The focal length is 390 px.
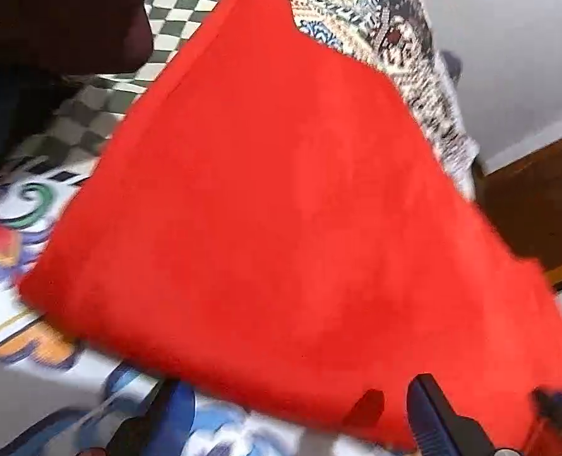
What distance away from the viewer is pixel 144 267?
110 mm

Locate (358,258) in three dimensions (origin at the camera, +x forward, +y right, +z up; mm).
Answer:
(162, 33, -13)

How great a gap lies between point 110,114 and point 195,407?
0.426 feet

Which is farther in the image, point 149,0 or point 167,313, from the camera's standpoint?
point 149,0

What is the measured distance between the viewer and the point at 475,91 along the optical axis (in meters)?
1.614

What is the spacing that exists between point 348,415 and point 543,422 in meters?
0.189

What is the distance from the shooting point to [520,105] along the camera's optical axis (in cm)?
164.3

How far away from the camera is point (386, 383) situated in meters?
0.141

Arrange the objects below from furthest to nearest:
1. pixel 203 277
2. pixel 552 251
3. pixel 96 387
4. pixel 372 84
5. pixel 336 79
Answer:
1. pixel 552 251
2. pixel 372 84
3. pixel 336 79
4. pixel 203 277
5. pixel 96 387

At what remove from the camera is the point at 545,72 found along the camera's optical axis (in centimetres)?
142.6

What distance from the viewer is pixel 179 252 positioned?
0.118 m

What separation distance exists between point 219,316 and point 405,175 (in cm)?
14.6

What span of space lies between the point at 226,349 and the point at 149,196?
0.176 ft

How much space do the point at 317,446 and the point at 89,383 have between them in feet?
0.273

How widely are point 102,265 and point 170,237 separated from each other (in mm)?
24

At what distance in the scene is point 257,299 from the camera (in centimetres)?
12.7

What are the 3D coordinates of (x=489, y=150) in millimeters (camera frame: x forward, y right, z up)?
(1982, 1186, 484)

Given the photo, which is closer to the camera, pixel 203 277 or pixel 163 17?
pixel 203 277

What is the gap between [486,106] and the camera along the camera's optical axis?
168.7 centimetres

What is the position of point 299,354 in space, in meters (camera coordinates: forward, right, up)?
(0.127, 0.006, -0.043)

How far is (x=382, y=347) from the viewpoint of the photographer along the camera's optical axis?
0.489 ft

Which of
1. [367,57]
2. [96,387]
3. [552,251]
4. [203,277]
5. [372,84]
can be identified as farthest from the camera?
[552,251]

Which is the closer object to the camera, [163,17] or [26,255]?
[26,255]
